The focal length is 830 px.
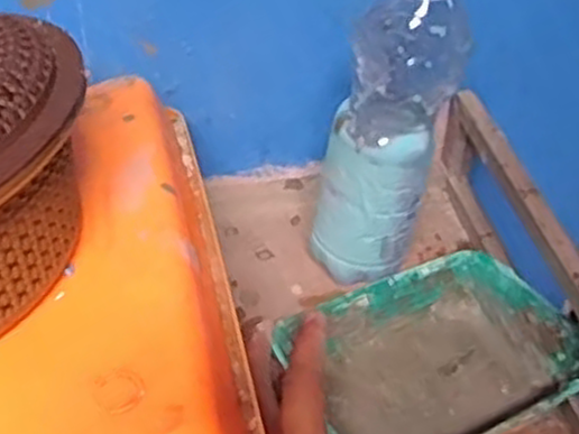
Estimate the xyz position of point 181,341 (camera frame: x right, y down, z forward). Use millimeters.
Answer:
(-46, 53, 351)

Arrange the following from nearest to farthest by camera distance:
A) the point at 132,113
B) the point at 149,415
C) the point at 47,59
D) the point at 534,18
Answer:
the point at 149,415
the point at 47,59
the point at 132,113
the point at 534,18

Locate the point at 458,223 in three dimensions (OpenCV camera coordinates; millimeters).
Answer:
(122, 5, 642)

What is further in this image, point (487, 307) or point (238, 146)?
point (238, 146)

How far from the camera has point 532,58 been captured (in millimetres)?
637

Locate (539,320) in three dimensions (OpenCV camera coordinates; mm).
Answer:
(145, 61, 522)

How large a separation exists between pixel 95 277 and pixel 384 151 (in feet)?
0.657

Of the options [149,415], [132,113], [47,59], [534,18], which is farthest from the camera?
[534,18]

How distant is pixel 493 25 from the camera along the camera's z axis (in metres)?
0.608

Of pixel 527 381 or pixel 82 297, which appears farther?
pixel 527 381

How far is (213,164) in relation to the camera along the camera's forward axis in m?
0.645

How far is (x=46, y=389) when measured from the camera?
0.337 meters

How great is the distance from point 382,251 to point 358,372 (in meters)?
0.088

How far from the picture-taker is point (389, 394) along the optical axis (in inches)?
19.92

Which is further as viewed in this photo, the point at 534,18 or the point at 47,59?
the point at 534,18

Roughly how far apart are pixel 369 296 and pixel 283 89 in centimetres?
18.6

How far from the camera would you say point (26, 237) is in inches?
13.89

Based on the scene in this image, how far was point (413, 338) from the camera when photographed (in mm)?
536

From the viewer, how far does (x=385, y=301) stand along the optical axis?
0.519 m

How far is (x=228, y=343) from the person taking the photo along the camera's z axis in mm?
409

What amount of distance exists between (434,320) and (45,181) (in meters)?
0.289

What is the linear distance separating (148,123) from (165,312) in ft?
0.563

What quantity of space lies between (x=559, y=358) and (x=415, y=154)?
144mm
